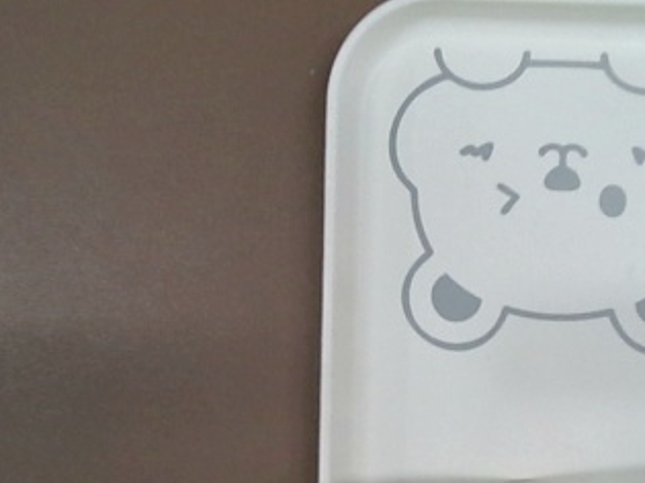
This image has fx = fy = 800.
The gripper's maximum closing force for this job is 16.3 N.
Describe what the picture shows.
A white tray with a grey line drawing of a winking cartoon bear, seen upside down, rests on a plain brown surface.
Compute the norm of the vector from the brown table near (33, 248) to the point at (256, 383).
8.1 centimeters.
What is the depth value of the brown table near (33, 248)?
25.9 centimeters.
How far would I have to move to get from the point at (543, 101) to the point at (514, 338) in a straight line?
7.2 centimeters.
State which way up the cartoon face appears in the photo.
The cartoon face appears upside down.
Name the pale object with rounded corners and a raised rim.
It looks like a white tray with a cartoon bear printed on it.
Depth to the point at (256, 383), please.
24.6 centimeters.
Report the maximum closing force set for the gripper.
16.3 N
